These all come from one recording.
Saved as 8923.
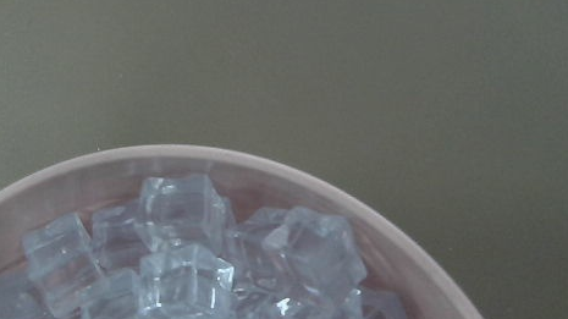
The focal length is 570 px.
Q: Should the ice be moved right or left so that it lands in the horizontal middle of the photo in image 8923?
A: right
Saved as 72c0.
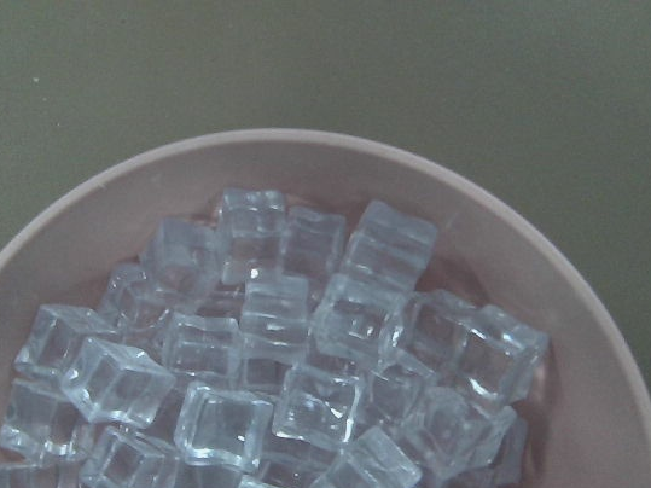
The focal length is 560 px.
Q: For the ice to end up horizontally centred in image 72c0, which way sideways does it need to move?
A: right
